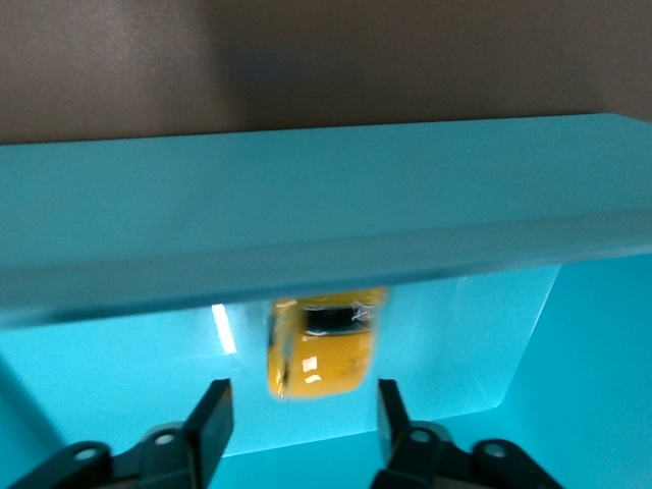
fingertips to the yellow beetle car along approach axis: 6 millimeters
lateral gap to the yellow beetle car: right 5 millimeters
TCP vertical move in camera frame for the yellow beetle car: up
